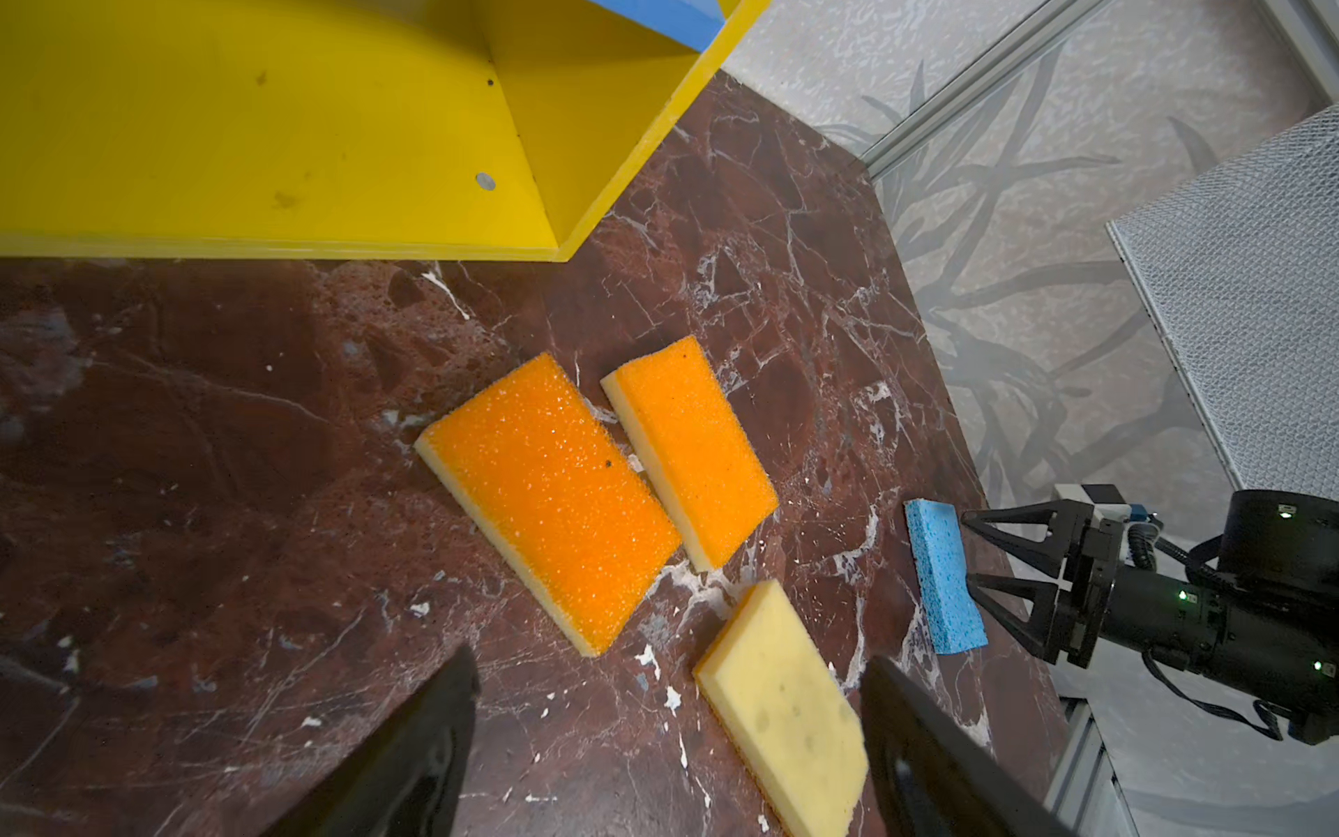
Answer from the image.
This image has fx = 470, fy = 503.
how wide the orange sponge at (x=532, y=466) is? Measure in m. 0.069 m.
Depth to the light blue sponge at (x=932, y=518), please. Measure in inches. 17.1 in.
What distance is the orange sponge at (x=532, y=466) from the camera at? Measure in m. 0.204 m.
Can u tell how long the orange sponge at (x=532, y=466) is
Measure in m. 0.113 m.
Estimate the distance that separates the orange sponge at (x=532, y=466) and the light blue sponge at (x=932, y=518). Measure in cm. 38.7 cm.
